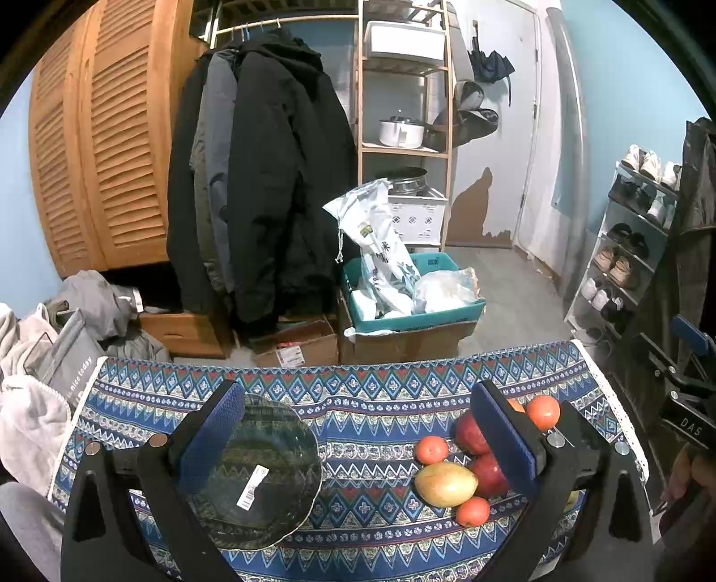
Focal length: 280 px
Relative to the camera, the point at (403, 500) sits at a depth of 29.2 centimetres.
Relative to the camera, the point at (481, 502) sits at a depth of 25.6 centimetres.
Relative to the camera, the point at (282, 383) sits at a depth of 44.2 centimetres.
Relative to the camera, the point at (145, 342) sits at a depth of 76.1 centimetres.
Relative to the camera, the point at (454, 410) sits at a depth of 41.6 centimetres.
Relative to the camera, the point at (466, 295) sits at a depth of 67.8 centimetres.
